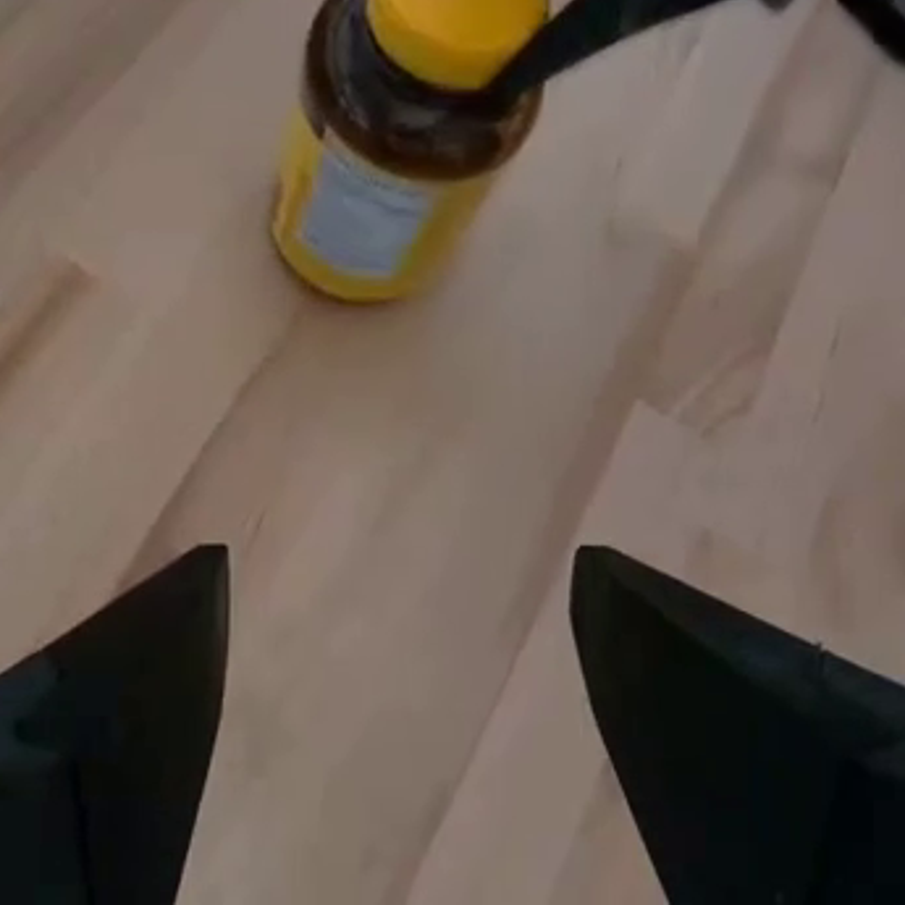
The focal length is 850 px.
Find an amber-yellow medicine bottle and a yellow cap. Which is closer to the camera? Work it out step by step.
Amber-yellow medicine bottle: at (400, 142), depth ≈ 23.7 cm
Yellow cap: at (460, 11), depth ≈ 21.5 cm
Depths: 21.5 < 23.7
Closer: yellow cap
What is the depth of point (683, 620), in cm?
8.2
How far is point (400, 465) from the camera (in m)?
0.326
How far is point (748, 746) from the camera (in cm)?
7.0
